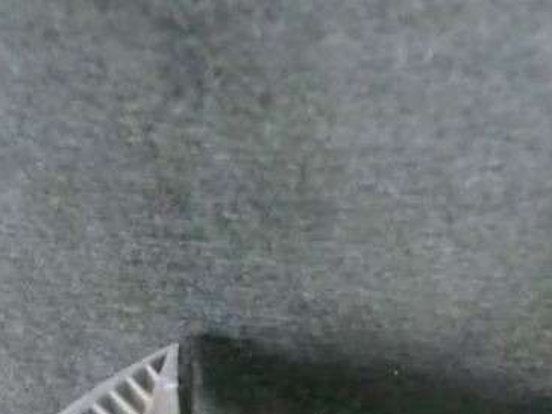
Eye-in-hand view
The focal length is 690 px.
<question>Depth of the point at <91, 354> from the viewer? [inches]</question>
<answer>Estimated at 7.0 inches.</answer>
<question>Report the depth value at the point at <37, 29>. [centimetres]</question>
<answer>Roughly 13.4 centimetres.</answer>
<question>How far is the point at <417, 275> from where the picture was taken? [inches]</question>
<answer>Depth: 5.6 inches.</answer>
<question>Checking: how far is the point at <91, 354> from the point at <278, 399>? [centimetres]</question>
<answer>They're about 5.3 centimetres apart.</answer>
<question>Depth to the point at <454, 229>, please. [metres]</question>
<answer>The camera is 0.137 metres from the point at <454, 229>.</answer>
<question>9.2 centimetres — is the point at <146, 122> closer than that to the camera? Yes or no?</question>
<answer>No.</answer>
